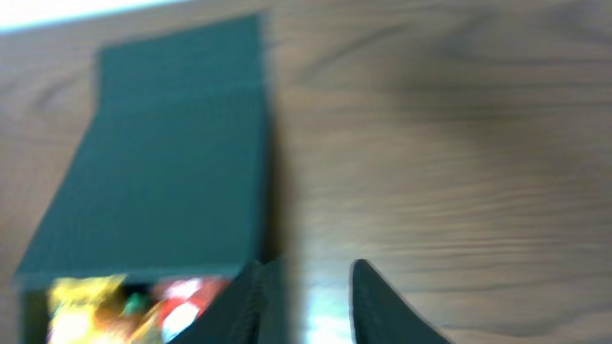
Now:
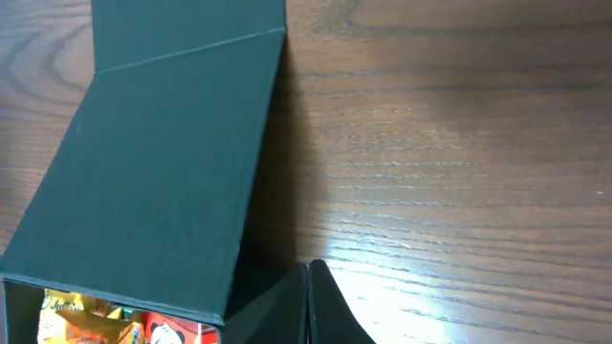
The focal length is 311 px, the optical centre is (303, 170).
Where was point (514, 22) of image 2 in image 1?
[404, 86]
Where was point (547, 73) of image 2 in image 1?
[424, 114]
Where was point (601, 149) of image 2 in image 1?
[455, 155]
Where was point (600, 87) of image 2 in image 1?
[450, 122]
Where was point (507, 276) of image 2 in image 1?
[418, 237]
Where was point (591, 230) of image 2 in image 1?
[457, 201]
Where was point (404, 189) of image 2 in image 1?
[351, 189]
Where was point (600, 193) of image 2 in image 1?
[458, 180]
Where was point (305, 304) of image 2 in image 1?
on the gripper
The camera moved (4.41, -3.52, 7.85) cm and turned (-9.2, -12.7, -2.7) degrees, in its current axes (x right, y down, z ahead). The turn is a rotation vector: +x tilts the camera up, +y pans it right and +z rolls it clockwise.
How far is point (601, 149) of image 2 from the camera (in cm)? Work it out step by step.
Same point in image 1: (455, 155)
Lens distortion: small
With the camera's turn undone = (455, 155) rotated by (9.2, 12.7, 2.7) degrees = (559, 108)
Disparity in x = 559 - 601 = -42 px
Pixels from centre = 559 - 303 = 256 px
Depth = (focal length * move right - pixels from centre * move ahead) / disparity = (311 * 4.41 - 256 * 7.85) / (-42) = (1371.51 - 2009.6) / (-42) = -638.09 / (-42) = 15.2 cm
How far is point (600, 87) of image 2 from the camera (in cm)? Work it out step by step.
Same point in image 1: (450, 122)
Lens distortion: small
With the camera's turn undone = (450, 122) rotated by (9.2, 12.7, 2.7) degrees = (559, 68)
Disparity in x = 559 - 600 = -41 px
Pixels from centre = 559 - 303 = 256 px
Depth = (focal length * move right - pixels from centre * move ahead) / disparity = (311 * 4.41 - 256 * 7.85) / (-41) = (1371.51 - 2009.6) / (-41) = -638.09 / (-41) = 15.6 cm
